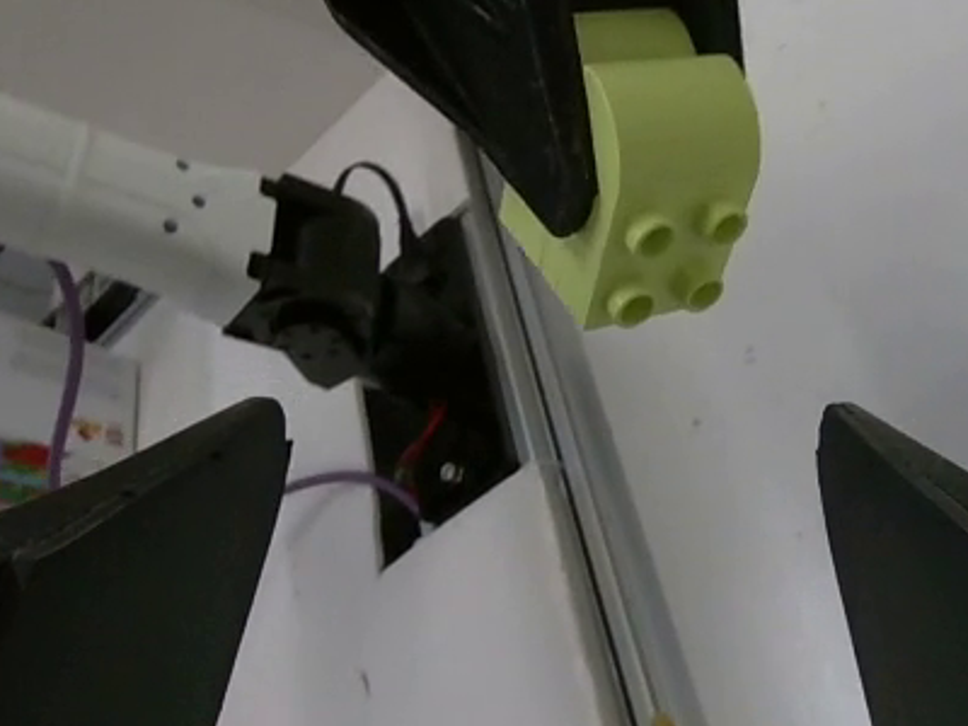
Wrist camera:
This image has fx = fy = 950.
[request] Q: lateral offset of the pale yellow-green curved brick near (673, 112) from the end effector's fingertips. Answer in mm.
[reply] Maybe 21 mm to the right.
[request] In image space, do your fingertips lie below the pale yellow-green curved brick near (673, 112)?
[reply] Yes.
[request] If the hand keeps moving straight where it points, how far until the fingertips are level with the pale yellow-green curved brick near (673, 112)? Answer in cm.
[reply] 5.1 cm more.
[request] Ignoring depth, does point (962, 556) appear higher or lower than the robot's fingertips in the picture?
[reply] Point (962, 556) is lower in the picture.
